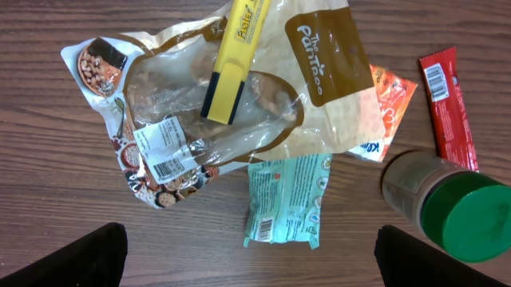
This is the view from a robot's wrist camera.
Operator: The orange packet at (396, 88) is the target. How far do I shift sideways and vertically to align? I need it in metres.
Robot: right by 0.119 metres, up by 0.023 metres
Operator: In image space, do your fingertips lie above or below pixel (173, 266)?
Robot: above
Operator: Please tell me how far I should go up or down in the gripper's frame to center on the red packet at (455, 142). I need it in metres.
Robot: down by 0.031 metres
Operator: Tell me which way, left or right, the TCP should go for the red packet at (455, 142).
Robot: right
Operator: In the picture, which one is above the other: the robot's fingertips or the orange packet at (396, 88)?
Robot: the orange packet at (396, 88)
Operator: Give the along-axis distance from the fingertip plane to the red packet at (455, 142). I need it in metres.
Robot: about 0.155 metres
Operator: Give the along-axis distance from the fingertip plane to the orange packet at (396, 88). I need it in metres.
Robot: about 0.145 metres
